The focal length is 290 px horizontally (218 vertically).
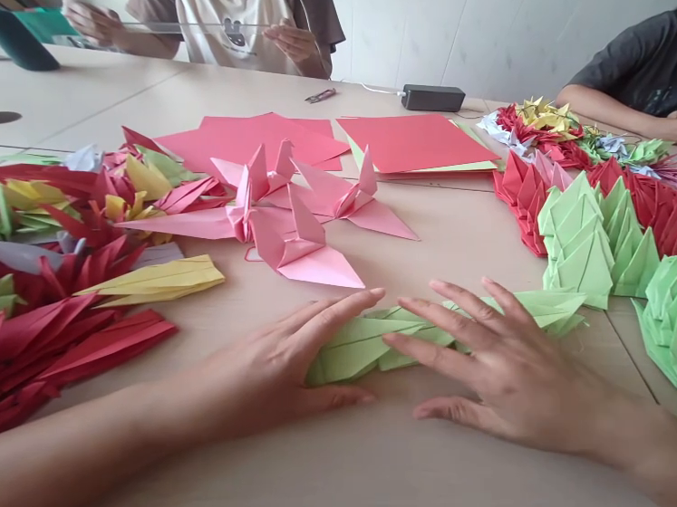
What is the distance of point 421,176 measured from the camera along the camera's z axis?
41.6cm

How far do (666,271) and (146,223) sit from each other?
50.1 cm

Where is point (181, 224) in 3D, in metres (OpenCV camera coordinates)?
(-0.145, -0.038, 0.306)

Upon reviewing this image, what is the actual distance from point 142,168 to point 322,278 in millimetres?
284

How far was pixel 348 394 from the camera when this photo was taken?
0.201 metres

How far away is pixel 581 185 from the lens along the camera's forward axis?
0.277 metres

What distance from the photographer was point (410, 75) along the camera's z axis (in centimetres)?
139.5

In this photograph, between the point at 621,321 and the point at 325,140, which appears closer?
the point at 621,321

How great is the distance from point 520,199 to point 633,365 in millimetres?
258

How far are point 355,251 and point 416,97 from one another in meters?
0.514

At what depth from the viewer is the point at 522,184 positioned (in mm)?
340

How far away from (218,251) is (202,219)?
44mm

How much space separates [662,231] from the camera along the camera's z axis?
271mm

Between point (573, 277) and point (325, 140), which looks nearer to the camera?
point (573, 277)

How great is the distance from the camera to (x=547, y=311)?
0.220 metres

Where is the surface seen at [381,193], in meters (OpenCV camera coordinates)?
(0.063, -0.114, 0.397)

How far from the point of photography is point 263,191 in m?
0.349

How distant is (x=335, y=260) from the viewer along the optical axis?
274 millimetres

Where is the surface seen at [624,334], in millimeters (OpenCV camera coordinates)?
(279, 107, 237)

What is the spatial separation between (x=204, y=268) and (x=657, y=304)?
436 mm
